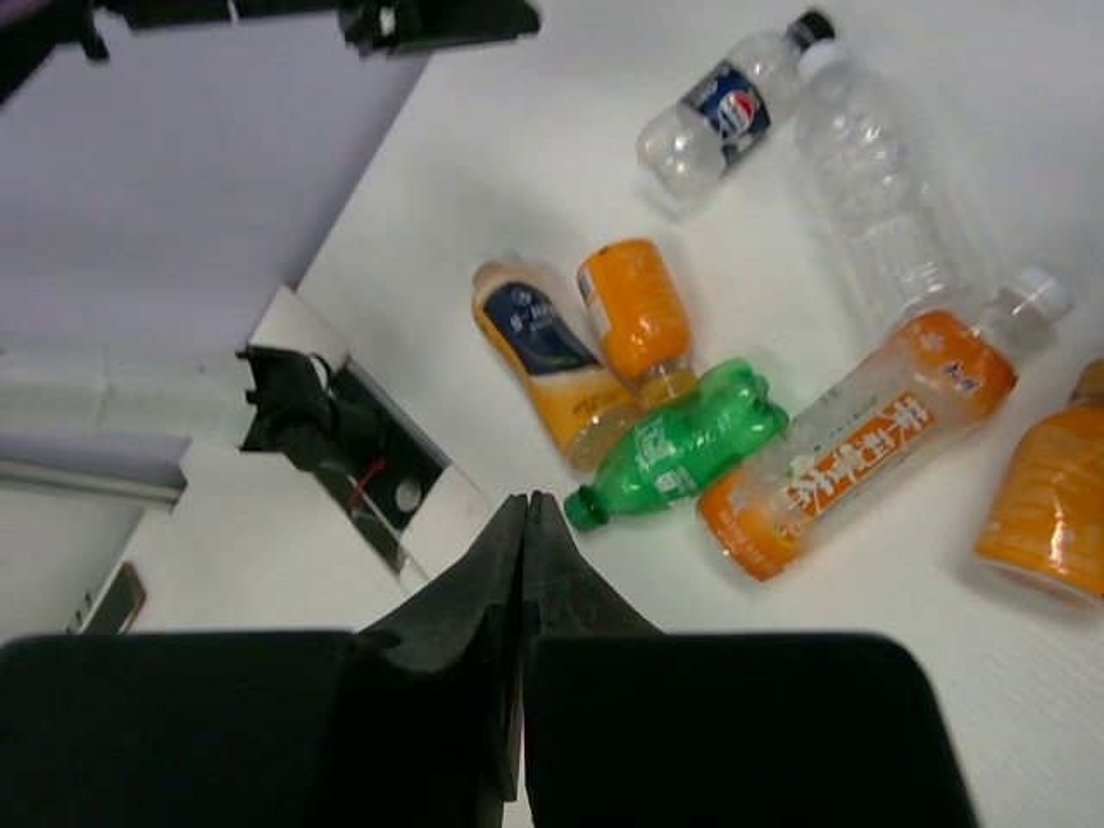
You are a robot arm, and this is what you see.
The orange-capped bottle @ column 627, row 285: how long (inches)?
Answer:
Roughly 4.5 inches.
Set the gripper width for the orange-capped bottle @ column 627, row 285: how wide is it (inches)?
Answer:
Roughly 2.3 inches.
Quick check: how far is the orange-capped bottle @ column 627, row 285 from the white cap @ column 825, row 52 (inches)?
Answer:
Roughly 7.7 inches.
